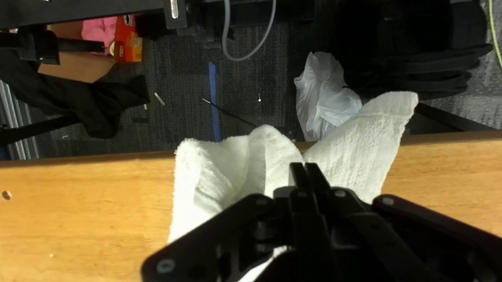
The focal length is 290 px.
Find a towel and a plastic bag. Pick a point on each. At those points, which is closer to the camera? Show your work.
Towel: pixel (247, 168), depth ≈ 19.0 cm
Plastic bag: pixel (325, 93), depth ≈ 98.1 cm
Depths: 19.0 < 98.1
Answer: towel
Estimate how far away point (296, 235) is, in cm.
9.2
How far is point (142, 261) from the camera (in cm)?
26.1
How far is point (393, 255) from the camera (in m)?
0.08
